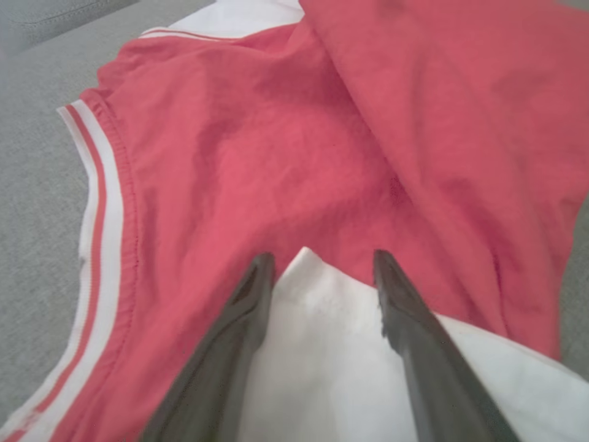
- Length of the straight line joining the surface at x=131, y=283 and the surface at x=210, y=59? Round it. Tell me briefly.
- Just about 11 centimeters.
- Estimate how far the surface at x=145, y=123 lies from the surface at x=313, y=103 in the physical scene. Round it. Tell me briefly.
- Approximately 8 centimeters.
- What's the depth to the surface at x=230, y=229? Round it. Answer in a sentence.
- It's 12 centimeters away.
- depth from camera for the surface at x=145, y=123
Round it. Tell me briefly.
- 15 centimeters or so.
